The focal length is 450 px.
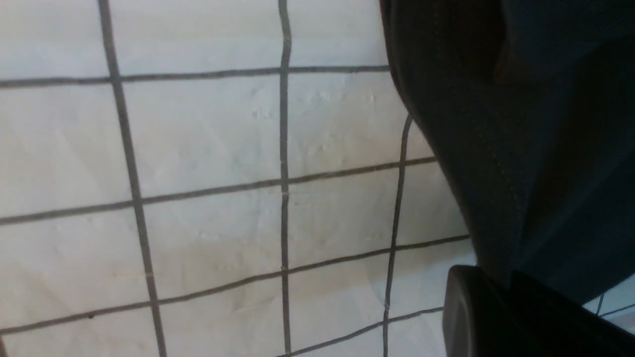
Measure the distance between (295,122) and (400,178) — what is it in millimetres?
52

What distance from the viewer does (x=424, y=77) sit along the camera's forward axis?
15.2 centimetres

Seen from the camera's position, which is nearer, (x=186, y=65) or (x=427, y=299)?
(x=186, y=65)

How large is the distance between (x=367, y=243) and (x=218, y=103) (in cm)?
8.5

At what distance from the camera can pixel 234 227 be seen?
16.1 cm

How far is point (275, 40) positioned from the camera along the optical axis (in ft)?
0.46

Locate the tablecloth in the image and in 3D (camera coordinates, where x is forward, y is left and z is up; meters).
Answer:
(209, 149), at (0.146, 0.036, 0.011)

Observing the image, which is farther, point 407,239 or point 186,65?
point 407,239

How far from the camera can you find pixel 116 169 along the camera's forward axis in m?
0.14

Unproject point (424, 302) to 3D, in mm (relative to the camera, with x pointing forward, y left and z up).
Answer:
(215, -50, -57)

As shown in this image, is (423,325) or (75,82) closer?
(75,82)

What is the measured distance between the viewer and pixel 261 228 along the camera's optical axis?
0.17 metres

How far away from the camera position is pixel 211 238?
159 mm

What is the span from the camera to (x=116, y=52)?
125 mm

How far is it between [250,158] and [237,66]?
0.102 feet

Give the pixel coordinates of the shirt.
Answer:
(521, 149)

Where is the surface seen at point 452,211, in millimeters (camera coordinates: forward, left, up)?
(197, -58, -12)

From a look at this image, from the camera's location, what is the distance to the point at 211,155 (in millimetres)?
147

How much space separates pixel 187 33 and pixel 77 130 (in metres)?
0.04
